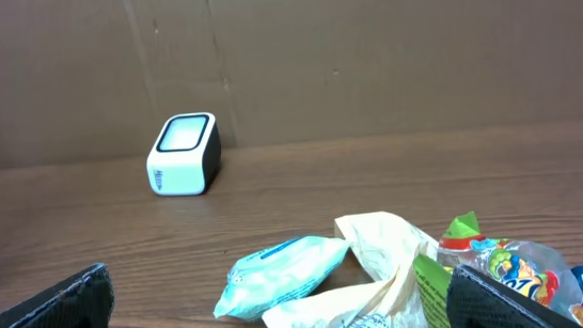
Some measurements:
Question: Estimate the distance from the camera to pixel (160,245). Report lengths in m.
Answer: Approximately 0.419 m.

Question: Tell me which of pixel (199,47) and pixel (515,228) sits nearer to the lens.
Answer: Pixel (515,228).

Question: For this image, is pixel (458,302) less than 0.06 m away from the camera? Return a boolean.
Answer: False

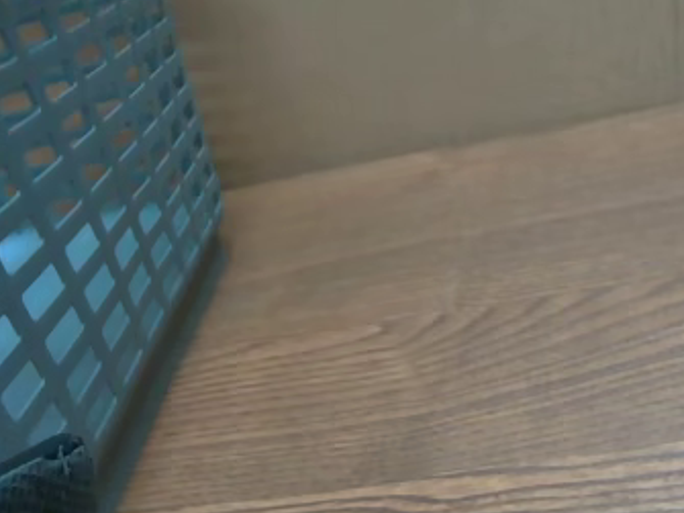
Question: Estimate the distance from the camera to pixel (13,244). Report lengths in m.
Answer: Approximately 0.295 m.

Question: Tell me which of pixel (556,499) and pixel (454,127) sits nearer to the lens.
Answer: Pixel (556,499).

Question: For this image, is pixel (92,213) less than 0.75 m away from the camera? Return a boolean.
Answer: True

